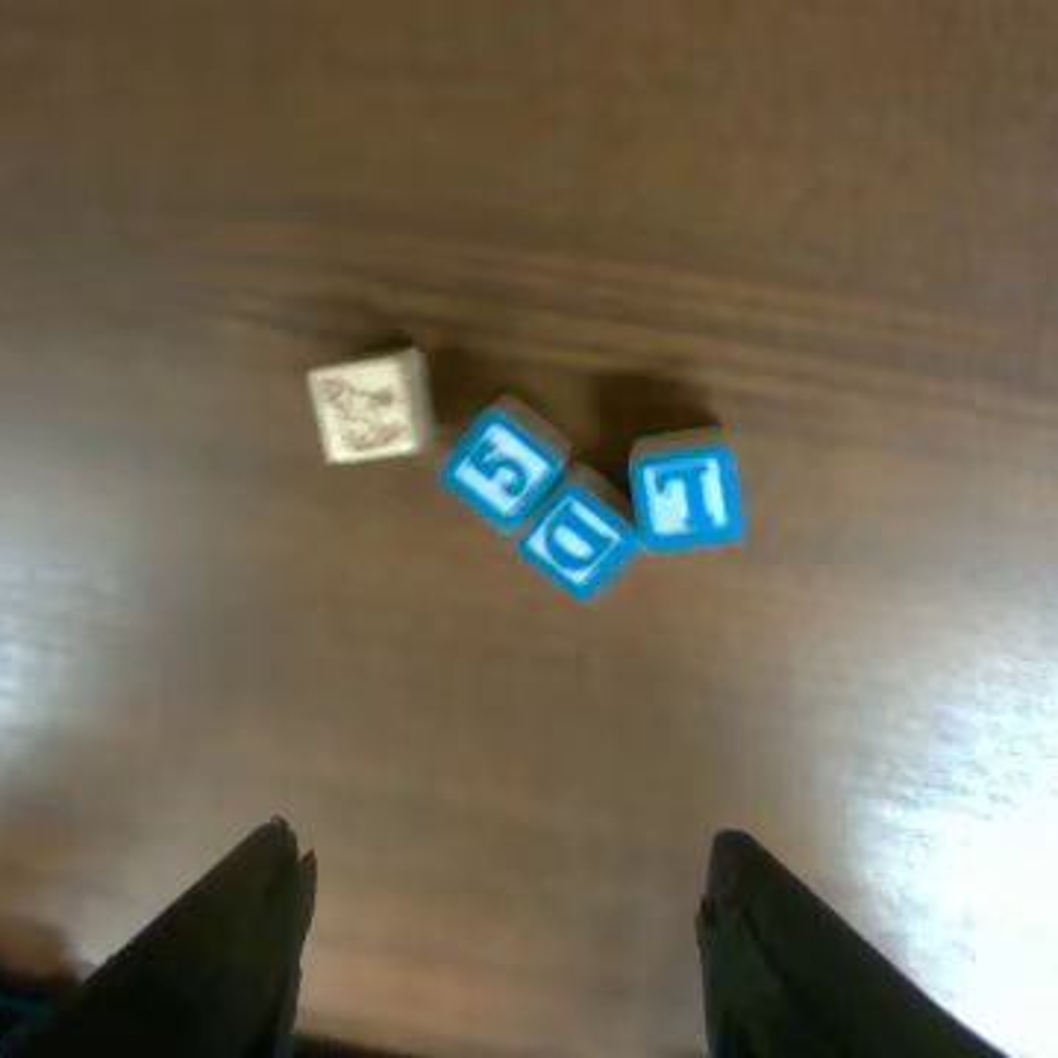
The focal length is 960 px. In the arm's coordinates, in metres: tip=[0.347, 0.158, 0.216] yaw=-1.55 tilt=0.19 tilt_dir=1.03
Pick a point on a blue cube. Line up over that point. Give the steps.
Blue cube: at (686, 483)
Where the gripper would land: (616, 410)
Offset right in the image: about 0.023 m
Offset up in the image: about -0.013 m
Image right, in the arm's axes = (cos(yaw), sin(yaw)) = (cos(-1.55), sin(-1.55)) = (0.021, -1.000)
Image up, in the arm's axes = (-sin(yaw), cos(yaw)) = (1.000, 0.021)
Move = offset right * image right + offset up * image up = 0.023 * (0.021, -1.000) + (-0.013) * (1.000, 0.021) = (-0.013, -0.023) m
Goal = tip + move = (0.347, 0.158) + (-0.013, -0.023) = (0.334, 0.135) m
Distance to move = sqrt((-0.013)^2 + (-0.023)^2) = 0.026 m
Lined up before moving (within 0.02 m)? 0.026 >= 0.02, so no
